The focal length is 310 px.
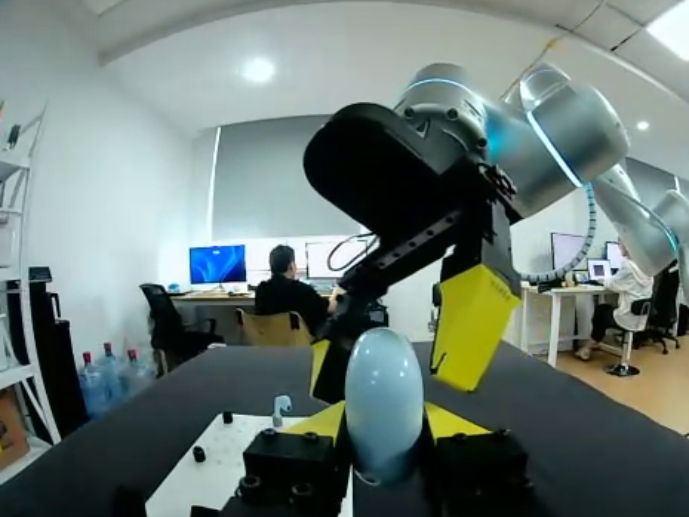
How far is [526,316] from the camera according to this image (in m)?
2.419

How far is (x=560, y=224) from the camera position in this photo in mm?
2552

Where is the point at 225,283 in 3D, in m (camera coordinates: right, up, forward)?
(-1.125, -0.217, 2.801)

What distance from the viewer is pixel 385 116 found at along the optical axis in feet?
0.550

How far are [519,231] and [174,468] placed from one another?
302.7 centimetres

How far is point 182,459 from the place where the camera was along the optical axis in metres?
0.215

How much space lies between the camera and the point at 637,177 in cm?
260.6

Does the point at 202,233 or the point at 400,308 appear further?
the point at 202,233

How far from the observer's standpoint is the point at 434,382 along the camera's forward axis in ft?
1.353

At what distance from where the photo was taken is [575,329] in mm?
2487

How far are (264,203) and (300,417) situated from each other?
9.398 feet

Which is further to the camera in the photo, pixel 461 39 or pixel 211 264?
pixel 211 264

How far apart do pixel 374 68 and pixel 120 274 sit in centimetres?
254.5

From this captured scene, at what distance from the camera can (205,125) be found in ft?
9.569

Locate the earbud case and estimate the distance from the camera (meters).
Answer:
[384,387], 0.087 meters

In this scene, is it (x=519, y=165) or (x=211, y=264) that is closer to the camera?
(x=519, y=165)

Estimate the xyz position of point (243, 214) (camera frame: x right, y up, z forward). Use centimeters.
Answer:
(-101.6, 45.5, 301.3)

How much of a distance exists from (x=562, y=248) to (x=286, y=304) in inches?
91.12
